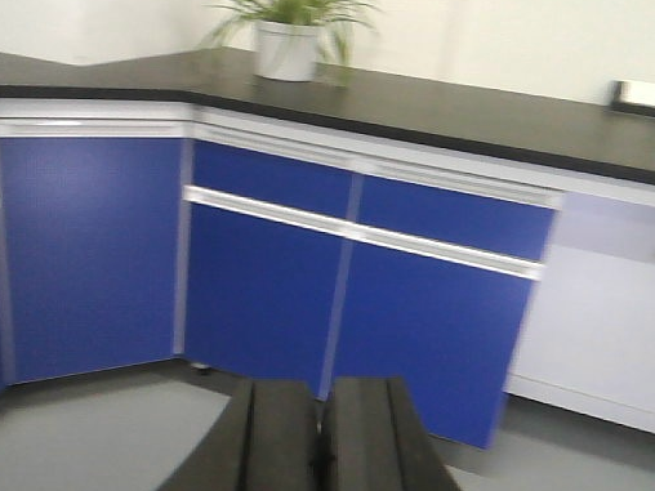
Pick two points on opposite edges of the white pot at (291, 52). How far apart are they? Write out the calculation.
True span ≈ 15.7 cm
Endpoints: (256, 49), (318, 56)
Span in pixels = √((318 − 256)² + (56 − 49)²) = 62 px
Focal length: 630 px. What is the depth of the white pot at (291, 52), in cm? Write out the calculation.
Distance from the camera = focal length × true span ÷ span in pixels = 630 × 15.7 ÷ 62 = 159.5 cm
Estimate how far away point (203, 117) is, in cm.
138.4
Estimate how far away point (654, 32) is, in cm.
165.1
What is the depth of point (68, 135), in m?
1.31
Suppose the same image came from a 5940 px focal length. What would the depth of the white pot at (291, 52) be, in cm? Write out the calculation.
Distance from the camera = focal length × true span ÷ span in pixels = 5940 × 15.7 ÷ 62 = 1504.2 cm
